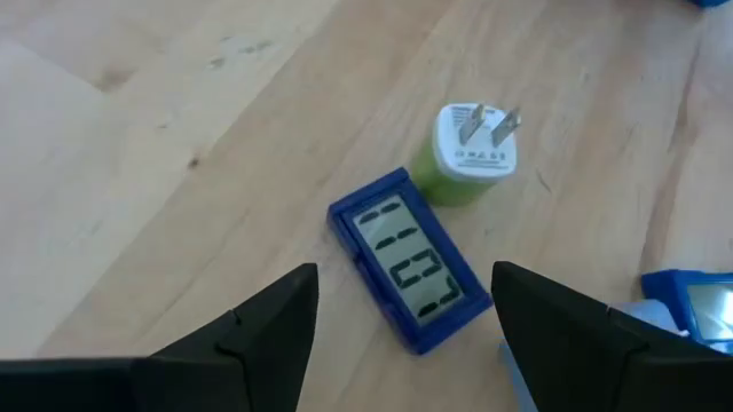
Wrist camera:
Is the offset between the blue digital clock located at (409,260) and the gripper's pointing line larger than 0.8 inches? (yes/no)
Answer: No
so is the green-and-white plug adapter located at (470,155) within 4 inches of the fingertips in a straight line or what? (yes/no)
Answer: Yes
